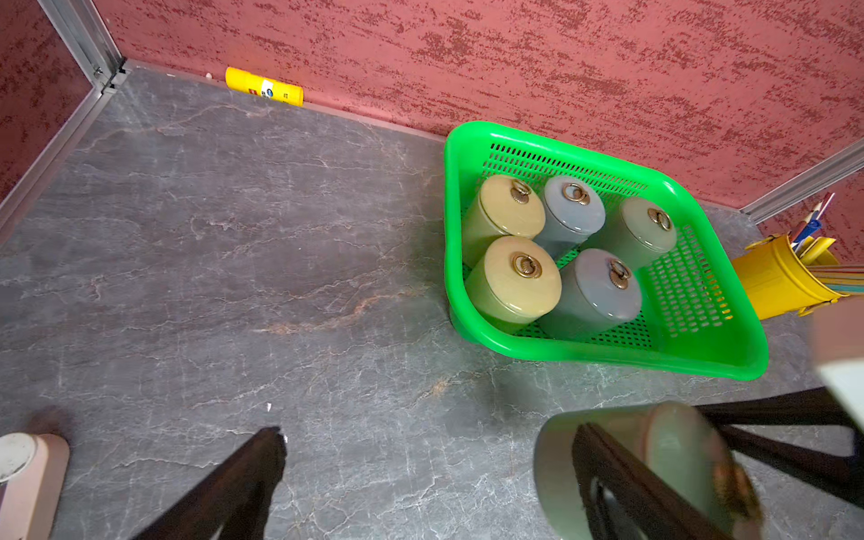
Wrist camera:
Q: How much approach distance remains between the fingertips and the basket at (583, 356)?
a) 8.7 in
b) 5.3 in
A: b
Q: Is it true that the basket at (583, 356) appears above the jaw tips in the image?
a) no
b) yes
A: b
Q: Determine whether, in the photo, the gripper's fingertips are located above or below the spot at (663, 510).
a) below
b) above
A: b
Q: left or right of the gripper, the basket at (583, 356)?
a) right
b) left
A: a
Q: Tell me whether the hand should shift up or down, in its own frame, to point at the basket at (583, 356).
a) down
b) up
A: a
